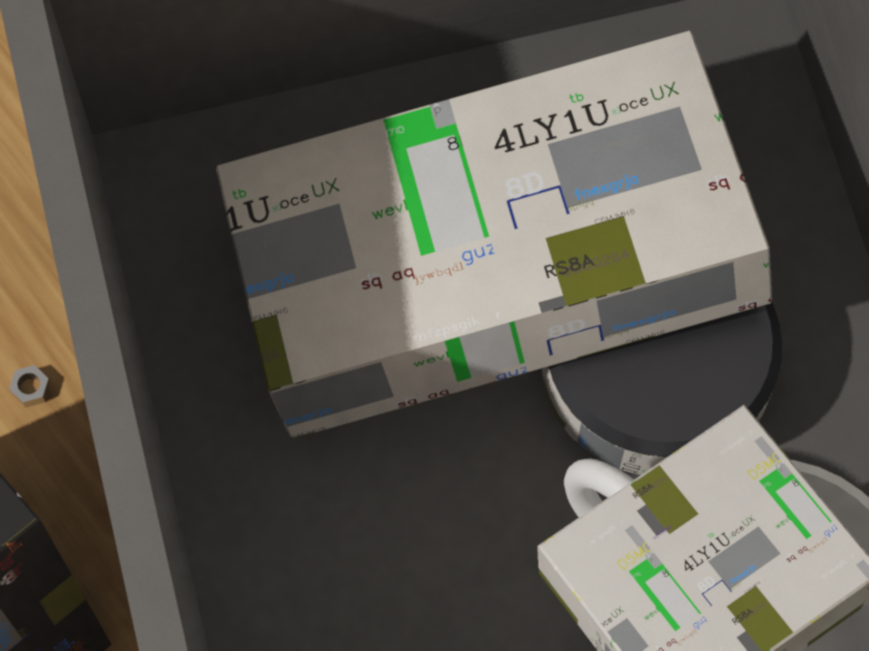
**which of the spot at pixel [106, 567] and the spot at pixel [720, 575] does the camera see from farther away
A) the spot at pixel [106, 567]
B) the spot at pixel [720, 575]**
A

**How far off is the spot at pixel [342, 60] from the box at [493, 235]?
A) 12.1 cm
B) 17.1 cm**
A

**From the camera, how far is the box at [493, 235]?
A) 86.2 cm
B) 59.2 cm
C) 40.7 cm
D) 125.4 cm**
A

